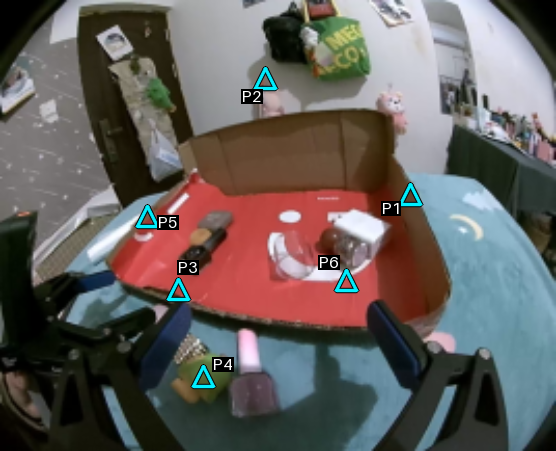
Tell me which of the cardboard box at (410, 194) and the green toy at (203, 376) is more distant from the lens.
The cardboard box.
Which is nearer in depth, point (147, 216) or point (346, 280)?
Point (346, 280).
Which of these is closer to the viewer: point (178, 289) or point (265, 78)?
Point (178, 289).
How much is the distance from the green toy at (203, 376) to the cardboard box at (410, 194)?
24.3cm.
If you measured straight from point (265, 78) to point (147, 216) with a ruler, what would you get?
124.5cm.
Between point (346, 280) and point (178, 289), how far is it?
19.5cm.
